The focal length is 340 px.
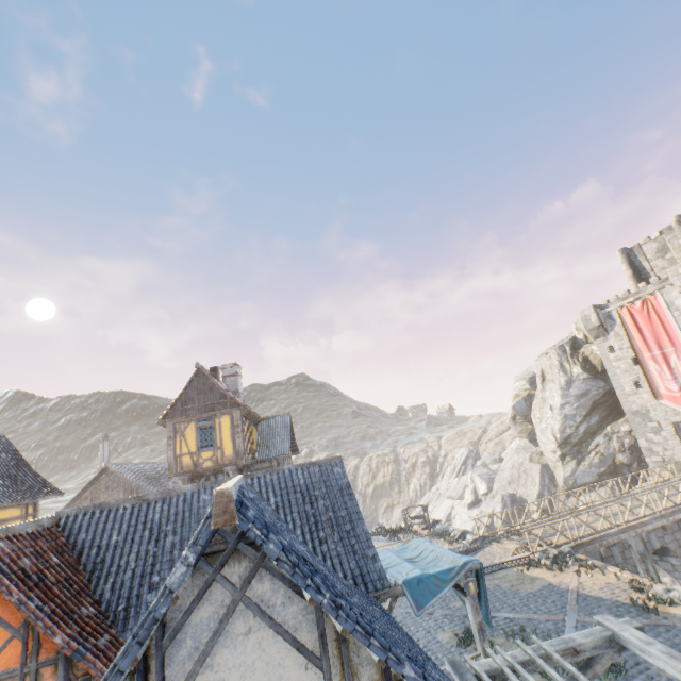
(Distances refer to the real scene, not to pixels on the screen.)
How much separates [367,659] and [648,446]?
3476cm

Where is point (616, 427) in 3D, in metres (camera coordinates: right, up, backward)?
(25.13, -7.89, -30.98)

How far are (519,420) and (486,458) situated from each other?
28.6 feet

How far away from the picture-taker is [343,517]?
30.9 ft

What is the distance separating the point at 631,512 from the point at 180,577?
24.3 m

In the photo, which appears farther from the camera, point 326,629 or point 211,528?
point 326,629

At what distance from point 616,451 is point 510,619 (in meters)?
26.9

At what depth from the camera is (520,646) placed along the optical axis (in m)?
5.60

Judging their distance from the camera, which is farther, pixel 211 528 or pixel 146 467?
pixel 146 467

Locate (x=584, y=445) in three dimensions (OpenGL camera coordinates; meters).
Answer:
(23.85, -10.23, -33.25)

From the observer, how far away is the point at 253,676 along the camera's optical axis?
3475 millimetres

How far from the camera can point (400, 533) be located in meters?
25.3

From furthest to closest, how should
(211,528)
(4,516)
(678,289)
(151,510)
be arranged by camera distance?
(678,289), (4,516), (151,510), (211,528)

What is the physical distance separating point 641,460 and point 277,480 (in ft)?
113

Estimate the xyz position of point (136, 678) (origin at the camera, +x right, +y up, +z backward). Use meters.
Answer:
(-1.94, -3.21, -3.23)

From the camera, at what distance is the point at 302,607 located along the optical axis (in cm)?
377

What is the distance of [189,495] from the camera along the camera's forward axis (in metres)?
9.60

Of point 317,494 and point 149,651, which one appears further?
point 317,494

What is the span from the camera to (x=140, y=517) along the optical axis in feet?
29.7

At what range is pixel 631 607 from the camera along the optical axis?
11.4 metres

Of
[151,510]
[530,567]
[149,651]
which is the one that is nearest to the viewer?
[149,651]

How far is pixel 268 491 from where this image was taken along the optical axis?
991 centimetres

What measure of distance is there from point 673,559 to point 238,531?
26036 mm
